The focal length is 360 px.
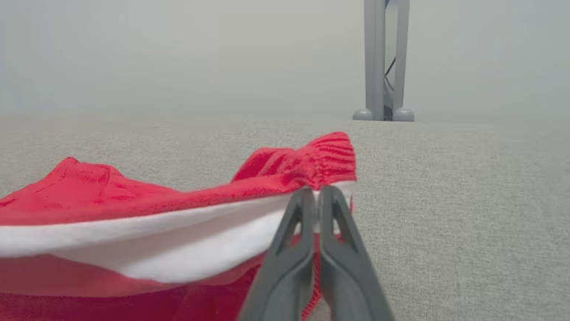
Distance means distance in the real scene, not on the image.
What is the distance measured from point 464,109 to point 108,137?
569 mm

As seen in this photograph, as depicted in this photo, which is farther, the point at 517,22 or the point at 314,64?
the point at 314,64

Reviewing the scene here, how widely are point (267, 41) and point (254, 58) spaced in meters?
0.042

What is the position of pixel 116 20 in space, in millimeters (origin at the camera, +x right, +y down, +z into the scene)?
(-321, -266, 714)

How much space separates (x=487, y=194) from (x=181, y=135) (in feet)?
1.009

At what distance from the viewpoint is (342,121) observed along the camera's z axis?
417mm

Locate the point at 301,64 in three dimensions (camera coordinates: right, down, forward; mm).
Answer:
(30, -176, 669)

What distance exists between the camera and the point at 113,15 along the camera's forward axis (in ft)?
2.331

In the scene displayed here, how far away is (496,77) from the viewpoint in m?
0.588

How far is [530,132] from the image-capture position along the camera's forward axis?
0.340 m

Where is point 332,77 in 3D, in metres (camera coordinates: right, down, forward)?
(0.087, -0.153, 0.668)

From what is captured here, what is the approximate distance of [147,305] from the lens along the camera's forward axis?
0.202 m

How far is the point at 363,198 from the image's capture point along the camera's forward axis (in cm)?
27.2

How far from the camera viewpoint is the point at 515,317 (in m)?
0.179

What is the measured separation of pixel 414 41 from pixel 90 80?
2.200 feet

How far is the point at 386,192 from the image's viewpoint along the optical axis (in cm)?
27.6

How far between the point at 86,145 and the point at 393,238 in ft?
1.130

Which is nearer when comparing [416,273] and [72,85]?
[416,273]

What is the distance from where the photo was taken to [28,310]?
0.217 meters

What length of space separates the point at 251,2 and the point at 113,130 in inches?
13.12

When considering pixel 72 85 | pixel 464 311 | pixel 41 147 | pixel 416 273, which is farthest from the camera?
pixel 72 85

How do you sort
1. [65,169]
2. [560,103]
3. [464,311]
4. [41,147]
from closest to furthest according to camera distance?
[464,311] < [65,169] < [41,147] < [560,103]

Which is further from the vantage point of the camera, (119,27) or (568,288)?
(119,27)
